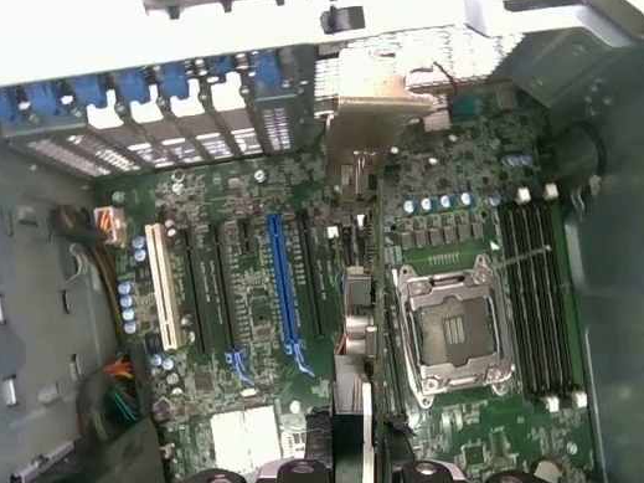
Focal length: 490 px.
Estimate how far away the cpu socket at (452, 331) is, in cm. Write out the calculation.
Actual size ≈ 8.3 cm
Edges: (444, 274), (462, 389)
Apparent size = √((462 − 444)² + (389 − 274)²) = 116 px
Distance = focal length × actual size ÷ apparent size = 490 × 8.3 ÷ 116 = 35.1 cm
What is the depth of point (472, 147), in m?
0.350
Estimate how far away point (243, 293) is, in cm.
34.4
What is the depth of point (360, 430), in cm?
14.0
